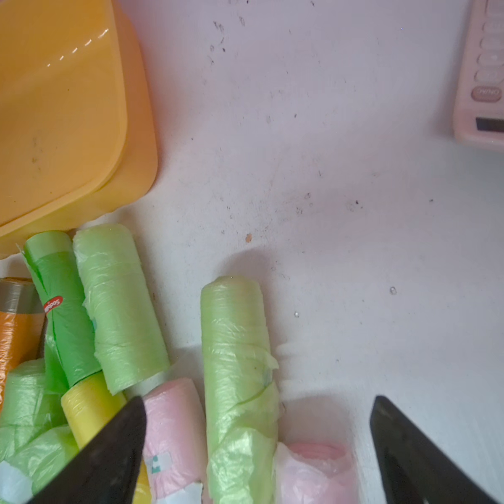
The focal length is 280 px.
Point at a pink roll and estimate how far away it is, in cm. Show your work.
Pixel: (317, 478)
Endpoints: (276, 473), (355, 473)
Span in the image = 355 - 276 = 79 px
Physical span: about 5.3 cm
Depth = focal length * physical span / span in the image = 280 * 5.3 / 79 = 18.8 cm
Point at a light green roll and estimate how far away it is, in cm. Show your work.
Pixel: (241, 394)
Endpoints: (204, 392), (277, 389)
Span in the image = sqrt((277 - 204)^2 + (392 - 389)^2) = 73 px
Physical span: about 5.4 cm
Depth = focal length * physical span / span in the image = 280 * 5.4 / 73 = 20.7 cm
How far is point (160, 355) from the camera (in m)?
0.245
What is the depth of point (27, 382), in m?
0.257
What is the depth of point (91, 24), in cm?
33.3
